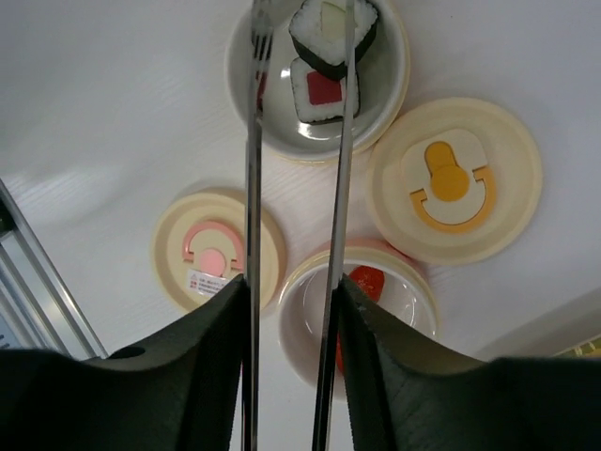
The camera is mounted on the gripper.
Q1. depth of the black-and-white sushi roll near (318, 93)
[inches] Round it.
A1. I'd estimate 9 in.

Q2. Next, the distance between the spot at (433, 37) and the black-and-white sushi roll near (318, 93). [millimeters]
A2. That's roughly 90 mm.

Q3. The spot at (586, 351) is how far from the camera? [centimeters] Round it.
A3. About 24 cm from the camera.

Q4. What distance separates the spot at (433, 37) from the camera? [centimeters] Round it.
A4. It's 25 cm away.

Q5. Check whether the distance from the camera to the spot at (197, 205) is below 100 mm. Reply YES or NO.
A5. NO.

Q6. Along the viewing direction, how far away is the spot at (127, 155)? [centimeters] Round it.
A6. I'd say 32 cm.

